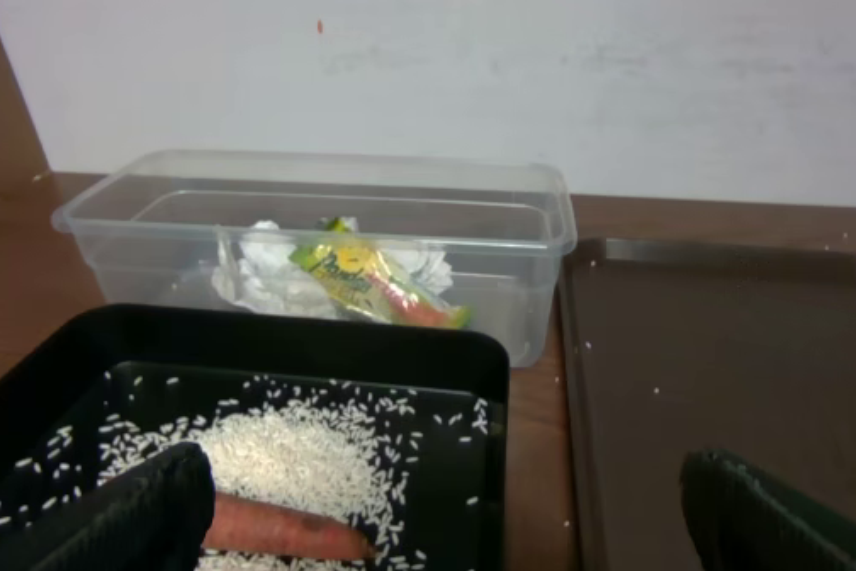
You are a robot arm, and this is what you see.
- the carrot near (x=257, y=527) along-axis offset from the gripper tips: 10.1 cm.
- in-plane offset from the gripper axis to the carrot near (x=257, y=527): 8.5 cm to the left / 13.7 cm down.
